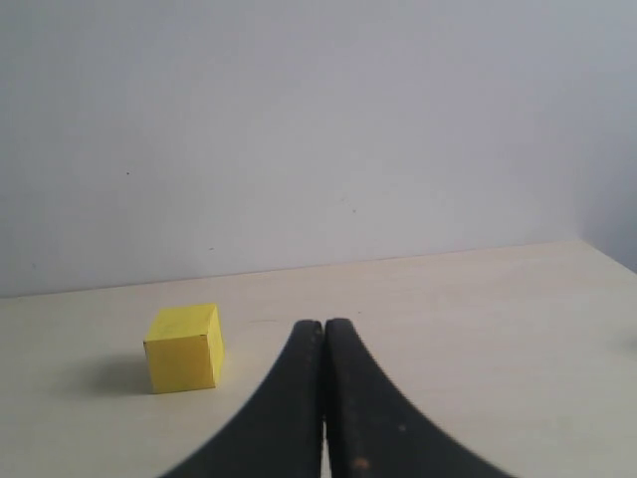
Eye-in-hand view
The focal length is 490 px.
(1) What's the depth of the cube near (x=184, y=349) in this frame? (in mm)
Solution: 430
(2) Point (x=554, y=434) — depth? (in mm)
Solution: 370
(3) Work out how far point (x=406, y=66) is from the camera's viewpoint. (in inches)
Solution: 24.8
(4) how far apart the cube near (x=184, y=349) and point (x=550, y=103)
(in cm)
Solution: 55.7
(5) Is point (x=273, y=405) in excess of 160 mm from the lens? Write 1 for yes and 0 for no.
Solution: 0
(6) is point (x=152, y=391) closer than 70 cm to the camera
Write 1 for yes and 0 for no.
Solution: 1
